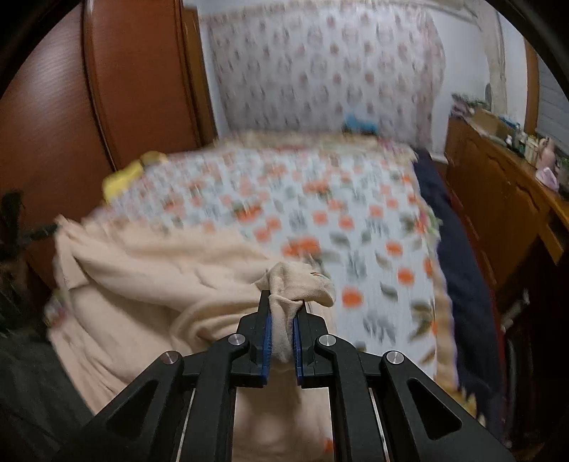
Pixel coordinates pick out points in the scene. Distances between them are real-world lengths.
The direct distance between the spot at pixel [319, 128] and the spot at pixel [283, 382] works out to ninety inches.
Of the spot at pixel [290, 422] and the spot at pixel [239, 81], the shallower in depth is the spot at pixel [290, 422].
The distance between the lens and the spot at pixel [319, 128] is seventy-eight inches.
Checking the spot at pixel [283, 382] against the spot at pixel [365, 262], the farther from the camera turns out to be the spot at pixel [365, 262].
